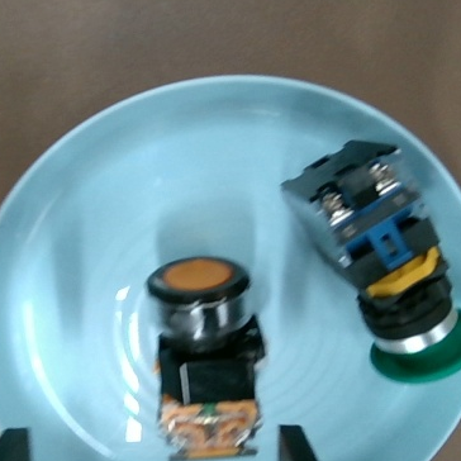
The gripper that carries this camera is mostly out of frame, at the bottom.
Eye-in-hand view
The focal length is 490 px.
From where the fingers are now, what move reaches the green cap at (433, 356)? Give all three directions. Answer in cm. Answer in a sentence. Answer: The gripper-frame move from the fingertips to the green cap at (433, 356) is 9.2 centimetres to the right, 3.0 centimetres up and 0.0 centimetres back.
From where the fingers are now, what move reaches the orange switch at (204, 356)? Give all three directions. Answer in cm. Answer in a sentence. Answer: The gripper-frame move from the fingertips to the orange switch at (204, 356) is 1.6 centimetres to the right, 3.0 centimetres up and 0.1 centimetres forward.
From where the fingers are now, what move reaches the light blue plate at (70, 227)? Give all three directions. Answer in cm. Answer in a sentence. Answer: The gripper-frame move from the fingertips to the light blue plate at (70, 227) is 3.1 centimetres to the left, 7.2 centimetres up and 1.5 centimetres forward.
